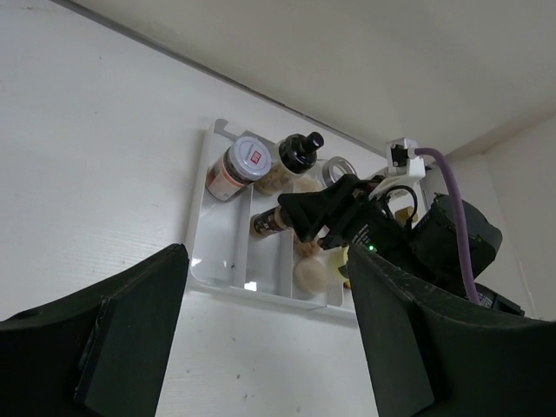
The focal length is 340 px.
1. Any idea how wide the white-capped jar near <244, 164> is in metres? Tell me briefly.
Something like 0.056 meters.
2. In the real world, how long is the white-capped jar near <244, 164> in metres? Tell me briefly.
About 0.106 meters.
